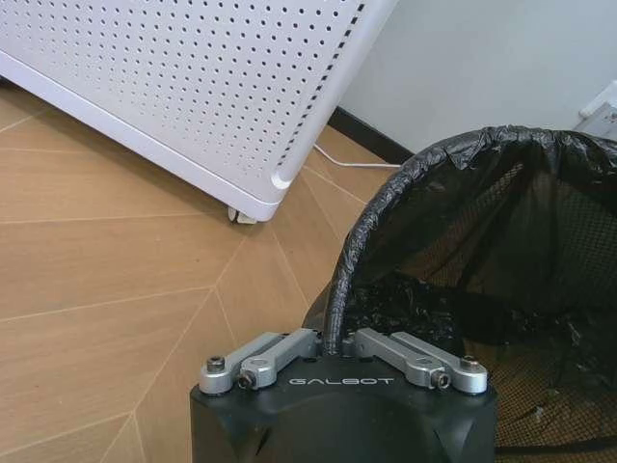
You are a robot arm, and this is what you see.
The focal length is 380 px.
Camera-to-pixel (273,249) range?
Relative to the camera, pixel (273,249) sits at a depth of 672 millimetres.
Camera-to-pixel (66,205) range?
Relative to the camera, pixel (66,205) sits at a depth of 546 millimetres.
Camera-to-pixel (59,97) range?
Relative to the camera, pixel (59,97) sits at a depth of 562 millimetres.
